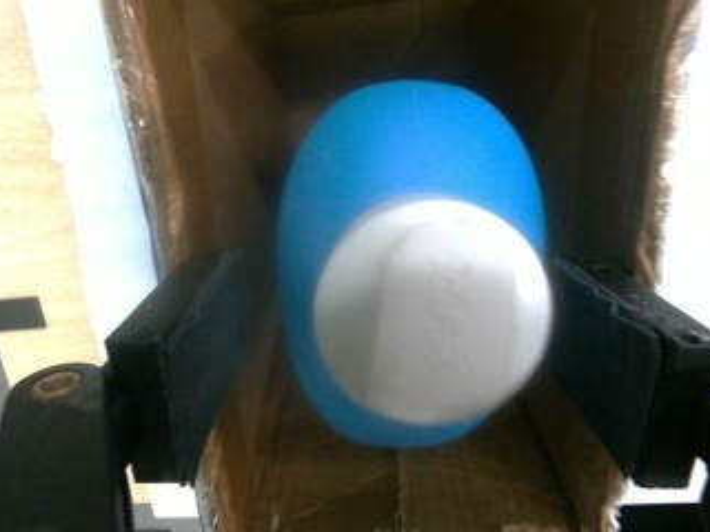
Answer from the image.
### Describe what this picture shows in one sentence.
A blue bottle with a white cap is seen from above between two black gripper fingers, with an open brown cardboard box around it.

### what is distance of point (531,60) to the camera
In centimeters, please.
15.0

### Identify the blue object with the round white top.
It looks like a plastic bottle with a cap.

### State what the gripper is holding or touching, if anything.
Apparently nothing yet; a blue bottle is between its fingers.

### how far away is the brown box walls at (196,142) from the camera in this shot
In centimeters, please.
11.0

